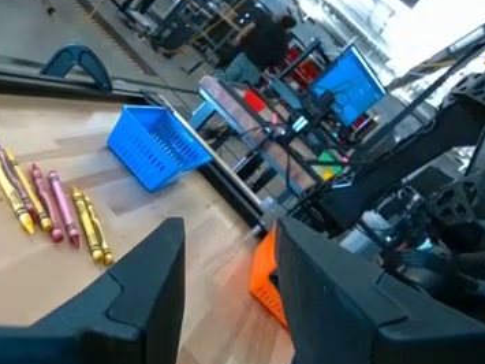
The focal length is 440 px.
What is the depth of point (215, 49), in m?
4.622
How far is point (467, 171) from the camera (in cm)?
43.3
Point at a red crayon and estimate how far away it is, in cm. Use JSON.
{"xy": [43, 192], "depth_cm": 39.3}
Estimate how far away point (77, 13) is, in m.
4.493
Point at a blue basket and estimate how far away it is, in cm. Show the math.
Pixel: (160, 151)
Opposite edges: (123, 109), (180, 173)
Span in the image = √((180 - 123)² + (173 - 109)²) = 86 px
Real span ≈ 10.7 cm
Depth = focal length · real span / span in the image = 440 · 10.7 / 86 = 54.7 cm
